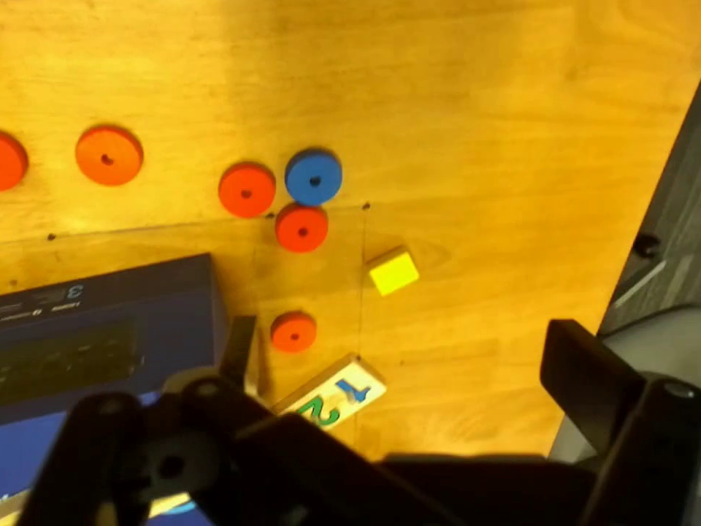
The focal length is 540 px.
(1) Would a ruler show the yellow block at 393,271 as wider than 2 centimetres?
1) No
2) Yes
Solution: 2) Yes
(2) So how far away from us is the blue disc at 314,178 in this picture?
1) 54.1 centimetres
2) 35.5 centimetres
3) 82.4 centimetres
4) 125.4 centimetres
Solution: 2) 35.5 centimetres
(3) The yellow block at 393,271 and the blue disc at 314,178: distance?
1) 18.3 centimetres
2) 9.9 centimetres
Solution: 2) 9.9 centimetres
